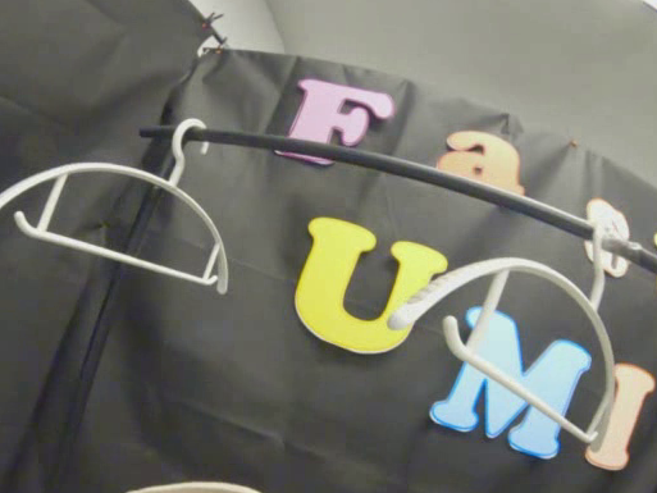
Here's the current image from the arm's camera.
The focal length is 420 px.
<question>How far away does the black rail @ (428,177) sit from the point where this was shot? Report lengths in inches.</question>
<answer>16.2</answer>
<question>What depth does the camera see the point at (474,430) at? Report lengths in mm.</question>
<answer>782</answer>
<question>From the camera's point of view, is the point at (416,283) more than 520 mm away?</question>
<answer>yes</answer>
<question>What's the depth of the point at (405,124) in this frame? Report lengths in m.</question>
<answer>1.151</answer>
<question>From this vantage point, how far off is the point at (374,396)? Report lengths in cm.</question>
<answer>81.2</answer>
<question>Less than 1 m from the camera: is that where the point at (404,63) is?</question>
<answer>no</answer>
